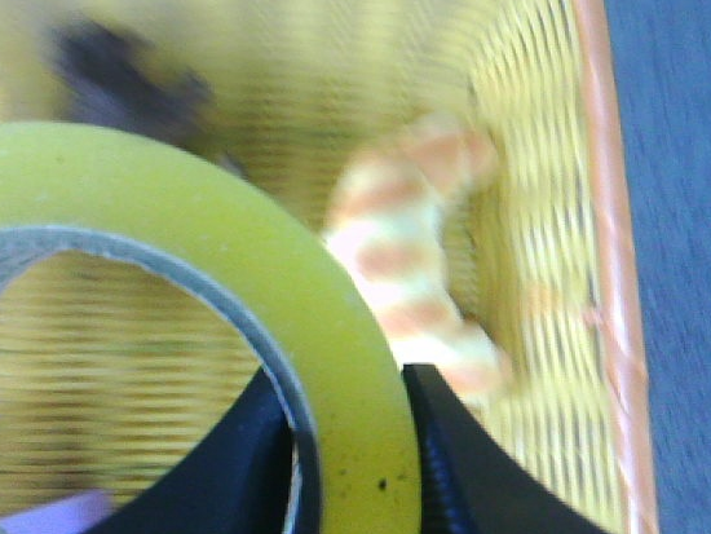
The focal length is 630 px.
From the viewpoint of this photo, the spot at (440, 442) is 8.5 centimetres away.
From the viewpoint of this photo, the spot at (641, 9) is 30.1 centimetres away.
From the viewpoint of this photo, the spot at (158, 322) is 27.1 centimetres away.
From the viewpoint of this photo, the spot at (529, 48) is 26.0 centimetres away.
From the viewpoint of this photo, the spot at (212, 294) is 8.2 centimetres away.
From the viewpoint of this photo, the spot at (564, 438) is 24.3 centimetres away.
